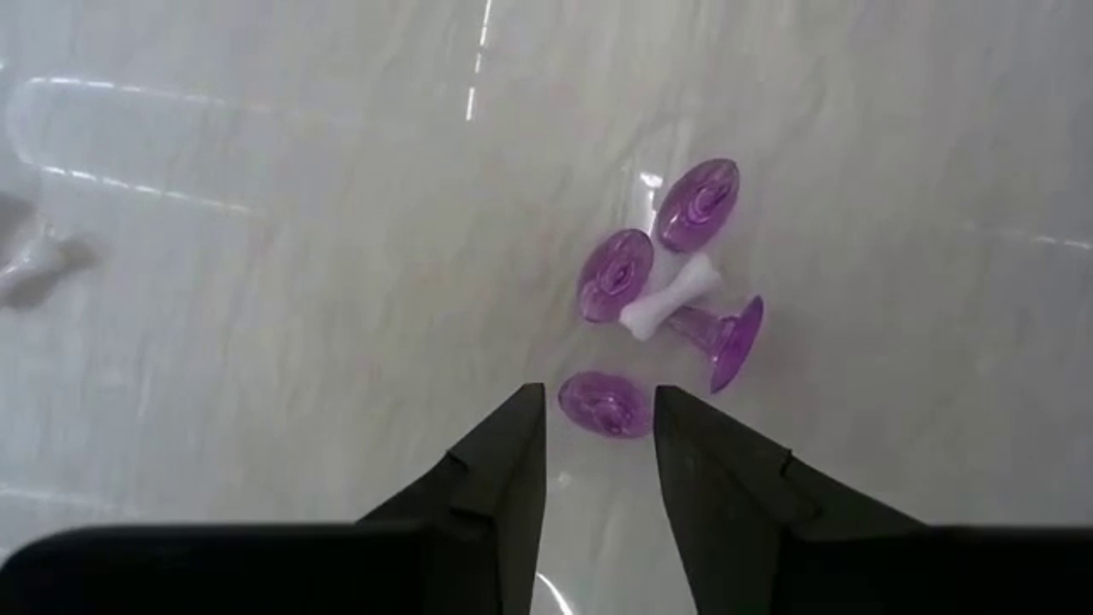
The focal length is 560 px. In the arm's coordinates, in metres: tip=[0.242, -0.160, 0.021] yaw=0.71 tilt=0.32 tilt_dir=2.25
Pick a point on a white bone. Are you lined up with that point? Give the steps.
White bone: at (673, 299)
Where the gripper would land: (592, 388)
Offset right in the image ≈ 0.019 m
Offset up in the image ≈ 0.022 m
Image right, in the arm's axes = (cos(yaw), sin(yaw)) = (cos(0.71), sin(0.71)) = (0.758, 0.652)
Image up, in the arm's axes = (-sin(yaw), cos(yaw)) = (-0.652, 0.758)
Move = offset right * image right + offset up * image up = 0.019 * (0.758, 0.652) + 0.022 * (-0.652, 0.758) = (0.000, 0.029) m
Goal = tip + move = (0.242, -0.160) + (0.000, 0.029) = (0.242, -0.131) m
Length of the move = sqrt(0.000^2 + 0.029^2) = 0.029 m
Lined up (within 0.02 m)? 0.029 >= 0.02, so no
